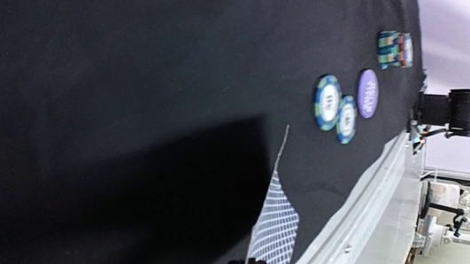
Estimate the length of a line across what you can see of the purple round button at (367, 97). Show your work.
Real span ≈ 4.8 cm
Endpoints: (367, 69), (367, 118)
Span in the image = 118 - 69 = 49 px
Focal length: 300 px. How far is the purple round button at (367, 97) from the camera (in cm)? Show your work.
Depth = focal length * real span / span in the image = 300 * 4.8 / 49 = 29.4 cm
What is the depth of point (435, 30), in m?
0.641
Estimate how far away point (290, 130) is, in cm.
17.7
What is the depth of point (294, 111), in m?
0.179
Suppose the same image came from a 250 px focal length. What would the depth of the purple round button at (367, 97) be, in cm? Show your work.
Depth = focal length * real span / span in the image = 250 * 4.8 / 49 = 24.5 cm
